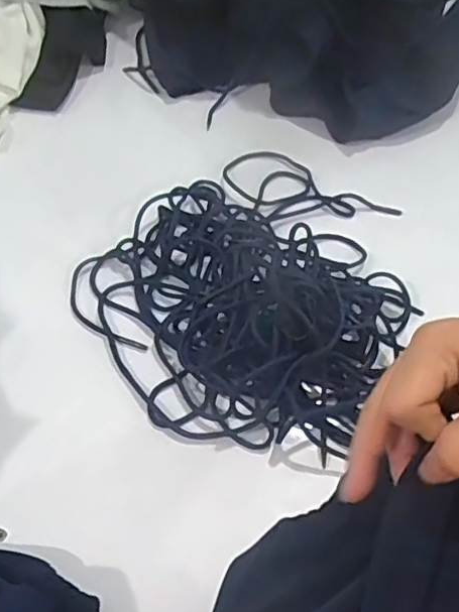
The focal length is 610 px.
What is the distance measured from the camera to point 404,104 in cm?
70.5

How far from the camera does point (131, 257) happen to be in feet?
1.898

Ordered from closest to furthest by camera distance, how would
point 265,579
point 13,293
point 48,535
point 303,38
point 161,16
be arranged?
point 265,579
point 48,535
point 13,293
point 303,38
point 161,16

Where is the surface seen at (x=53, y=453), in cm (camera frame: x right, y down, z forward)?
(-13.7, 11.6, 48.0)

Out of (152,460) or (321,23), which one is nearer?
(152,460)

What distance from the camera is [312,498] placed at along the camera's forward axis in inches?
18.28

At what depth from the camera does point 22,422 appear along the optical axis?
497 millimetres

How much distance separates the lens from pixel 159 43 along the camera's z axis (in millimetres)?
759

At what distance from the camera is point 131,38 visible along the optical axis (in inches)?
31.30

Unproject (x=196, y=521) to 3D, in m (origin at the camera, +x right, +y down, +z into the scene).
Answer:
(-0.025, 0.162, 0.456)

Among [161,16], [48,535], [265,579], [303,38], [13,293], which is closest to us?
[265,579]

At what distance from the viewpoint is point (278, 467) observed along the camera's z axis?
474mm

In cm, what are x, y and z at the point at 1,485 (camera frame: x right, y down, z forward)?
(-17.2, 13.6, 46.3)

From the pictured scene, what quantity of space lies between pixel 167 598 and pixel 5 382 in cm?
22.2

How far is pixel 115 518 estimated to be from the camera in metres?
0.451

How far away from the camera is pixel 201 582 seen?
43.0cm

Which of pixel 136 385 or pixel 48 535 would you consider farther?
pixel 136 385

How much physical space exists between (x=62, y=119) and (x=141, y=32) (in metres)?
0.169

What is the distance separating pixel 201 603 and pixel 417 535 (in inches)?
7.71

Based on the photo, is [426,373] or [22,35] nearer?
[426,373]

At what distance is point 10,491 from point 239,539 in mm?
176

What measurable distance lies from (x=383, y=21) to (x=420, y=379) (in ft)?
1.883

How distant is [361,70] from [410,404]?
52.2cm
